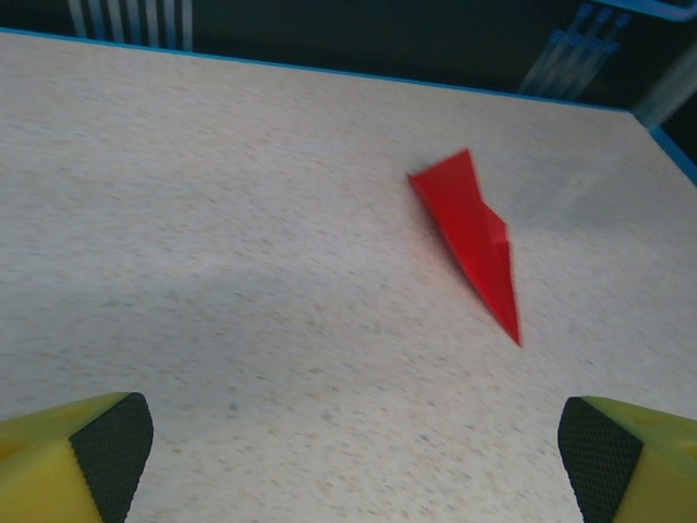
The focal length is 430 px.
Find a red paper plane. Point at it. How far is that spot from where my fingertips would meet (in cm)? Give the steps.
Where the fingertips would meet: at (354, 416), depth ≈ 9.3 cm
Red paper plane: at (475, 233), depth ≈ 39.5 cm
Ahead = object depth − fingertip depth = 39.5 − 9.3 = 30.2 cm
Right of the fingertips ≈ 11.7 cm
Down from the fingertips ≈ -6.0 cm
Straight-line distance = √(ahead² + right² + down²) = √(30.2² + 11.7² + (-6.0)²) = 32.9 cm
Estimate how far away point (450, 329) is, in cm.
36.6
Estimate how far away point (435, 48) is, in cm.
58.6
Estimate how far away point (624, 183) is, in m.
0.593
